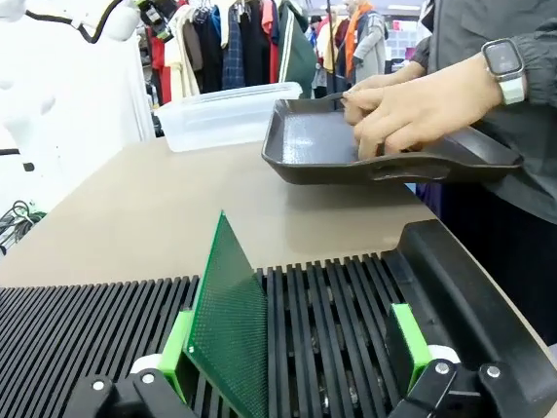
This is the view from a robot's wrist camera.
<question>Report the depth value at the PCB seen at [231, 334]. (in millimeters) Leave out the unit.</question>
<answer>164</answer>
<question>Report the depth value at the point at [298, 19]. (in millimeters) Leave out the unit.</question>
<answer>1756</answer>
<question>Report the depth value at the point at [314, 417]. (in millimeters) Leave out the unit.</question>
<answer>156</answer>
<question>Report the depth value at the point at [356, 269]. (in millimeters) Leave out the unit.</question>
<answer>269</answer>
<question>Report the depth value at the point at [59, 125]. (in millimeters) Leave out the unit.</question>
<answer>897</answer>
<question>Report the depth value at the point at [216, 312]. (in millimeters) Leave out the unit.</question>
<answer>157</answer>
